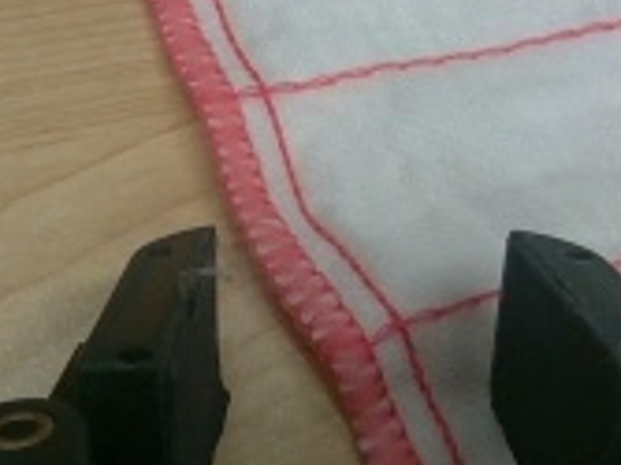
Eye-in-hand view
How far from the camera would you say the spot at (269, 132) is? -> approximately 0.131 metres
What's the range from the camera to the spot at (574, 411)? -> approximately 0.078 metres
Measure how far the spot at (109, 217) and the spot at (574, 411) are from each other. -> approximately 0.073 metres
